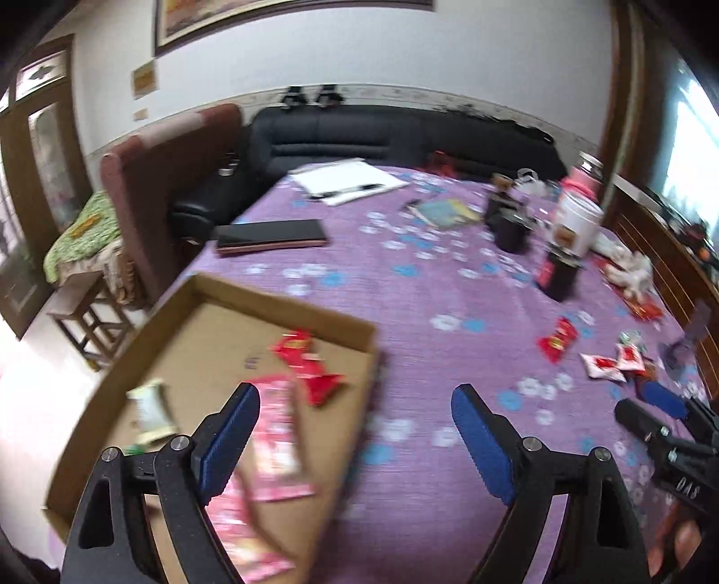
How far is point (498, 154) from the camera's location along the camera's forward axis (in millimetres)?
1146

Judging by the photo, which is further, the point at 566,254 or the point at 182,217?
the point at 182,217

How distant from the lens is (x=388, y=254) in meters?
0.356

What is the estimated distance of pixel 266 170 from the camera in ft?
4.282

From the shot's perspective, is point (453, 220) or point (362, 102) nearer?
point (453, 220)

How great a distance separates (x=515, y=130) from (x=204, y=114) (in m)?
1.691

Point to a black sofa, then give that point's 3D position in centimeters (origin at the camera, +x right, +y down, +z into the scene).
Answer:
(382, 135), at (13.7, -87.2, 118.0)

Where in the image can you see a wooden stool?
(90,324)

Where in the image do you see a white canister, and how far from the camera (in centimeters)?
[578, 223], 34.3 centimeters

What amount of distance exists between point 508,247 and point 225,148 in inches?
62.44

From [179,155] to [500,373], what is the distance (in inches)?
57.56

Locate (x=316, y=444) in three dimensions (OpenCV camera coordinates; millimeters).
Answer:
(-29, 100, 186)

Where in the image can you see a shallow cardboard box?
(211, 288)

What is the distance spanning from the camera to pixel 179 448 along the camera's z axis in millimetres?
64

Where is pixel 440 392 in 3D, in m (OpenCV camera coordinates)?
(0.073, 0.071, 0.222)

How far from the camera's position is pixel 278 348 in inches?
9.14

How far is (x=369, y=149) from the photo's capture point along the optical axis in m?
1.228

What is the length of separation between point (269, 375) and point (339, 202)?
0.347 m

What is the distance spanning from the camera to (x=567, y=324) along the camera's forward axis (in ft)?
0.841

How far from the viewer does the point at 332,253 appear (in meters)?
0.353

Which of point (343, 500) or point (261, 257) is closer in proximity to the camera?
point (343, 500)

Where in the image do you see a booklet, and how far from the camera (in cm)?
[445, 211], 44.6 cm

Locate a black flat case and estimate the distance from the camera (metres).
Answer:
(270, 236), 0.355 metres
